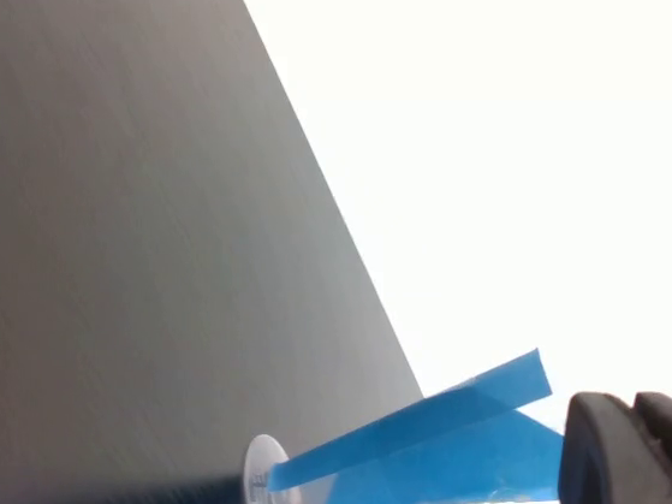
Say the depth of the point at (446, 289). 70.0 cm
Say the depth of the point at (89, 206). 25.4 cm
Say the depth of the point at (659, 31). 58.1 cm
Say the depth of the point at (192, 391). 27.8 cm
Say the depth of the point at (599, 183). 63.7 cm
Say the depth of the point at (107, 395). 22.7 cm
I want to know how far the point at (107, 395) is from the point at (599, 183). 51.8 cm
